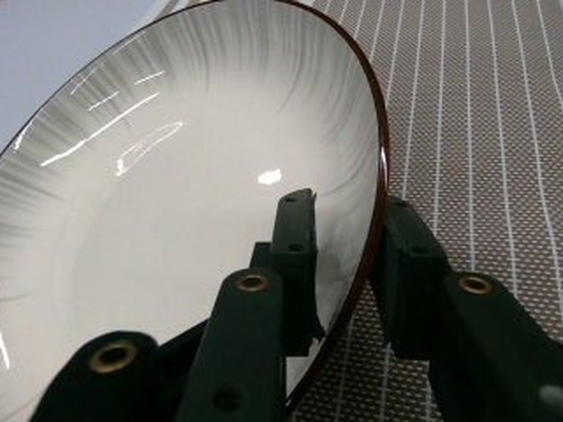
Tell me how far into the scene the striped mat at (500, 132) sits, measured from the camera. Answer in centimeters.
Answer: It's about 15.9 centimeters away.
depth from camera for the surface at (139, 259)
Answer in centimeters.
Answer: It's about 15.1 centimeters away.
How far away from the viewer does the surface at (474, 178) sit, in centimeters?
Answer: It's roughly 14.9 centimeters from the lens.
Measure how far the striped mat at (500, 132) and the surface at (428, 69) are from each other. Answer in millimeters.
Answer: Roughly 56 millimeters.
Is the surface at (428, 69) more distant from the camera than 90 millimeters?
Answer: yes
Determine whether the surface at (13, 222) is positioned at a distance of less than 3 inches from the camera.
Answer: no
